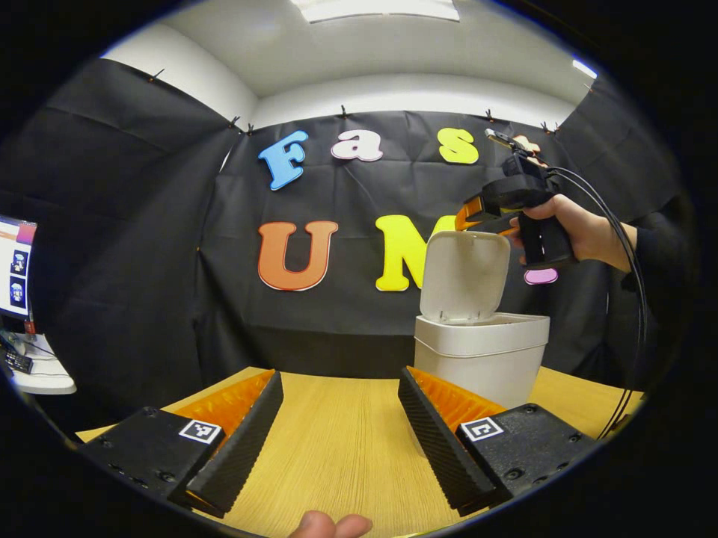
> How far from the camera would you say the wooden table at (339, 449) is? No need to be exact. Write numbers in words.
Twenty-nine centimetres.
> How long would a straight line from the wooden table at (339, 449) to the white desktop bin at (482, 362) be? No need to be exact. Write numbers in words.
Twenty-nine centimetres.
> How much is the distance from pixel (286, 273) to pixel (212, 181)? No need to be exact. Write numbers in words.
Fifty-eight centimetres.
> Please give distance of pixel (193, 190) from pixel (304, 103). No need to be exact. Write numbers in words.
Ninety-one centimetres.
